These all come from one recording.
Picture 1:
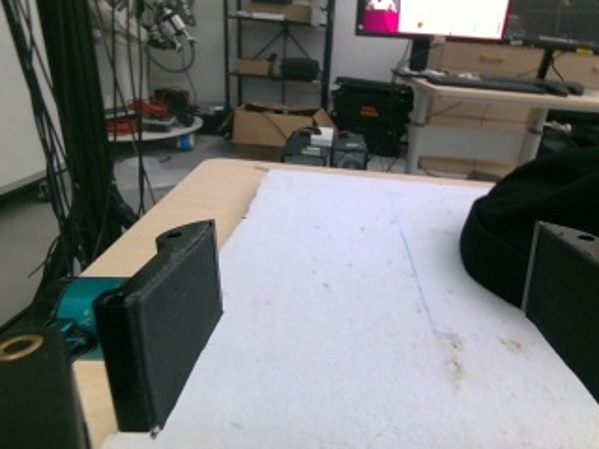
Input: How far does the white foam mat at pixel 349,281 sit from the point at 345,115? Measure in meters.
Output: around 2.73 meters
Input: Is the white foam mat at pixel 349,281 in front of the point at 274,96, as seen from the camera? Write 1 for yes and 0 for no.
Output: 1
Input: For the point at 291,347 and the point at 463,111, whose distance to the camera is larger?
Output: the point at 463,111
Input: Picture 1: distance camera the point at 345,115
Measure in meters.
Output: around 2.86 meters
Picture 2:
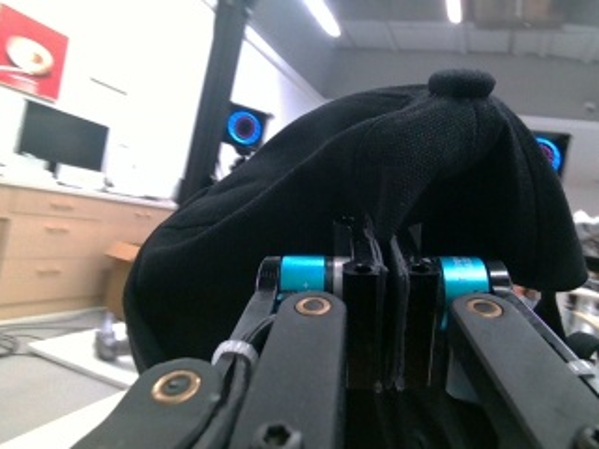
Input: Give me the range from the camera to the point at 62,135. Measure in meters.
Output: around 3.18 meters
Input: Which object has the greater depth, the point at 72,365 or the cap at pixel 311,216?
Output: the point at 72,365
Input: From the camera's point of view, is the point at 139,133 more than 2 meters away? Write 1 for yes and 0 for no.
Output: 1
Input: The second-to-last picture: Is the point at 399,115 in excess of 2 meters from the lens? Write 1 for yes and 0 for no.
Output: 1
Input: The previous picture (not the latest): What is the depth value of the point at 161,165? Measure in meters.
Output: around 2.44 meters
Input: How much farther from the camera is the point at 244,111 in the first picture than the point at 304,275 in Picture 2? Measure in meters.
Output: 2.48 meters
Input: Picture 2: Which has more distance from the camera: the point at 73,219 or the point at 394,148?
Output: the point at 73,219
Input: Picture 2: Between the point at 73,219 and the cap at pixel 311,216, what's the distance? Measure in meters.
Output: around 3.17 meters
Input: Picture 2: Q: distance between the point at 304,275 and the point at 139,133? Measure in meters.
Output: around 4.13 meters
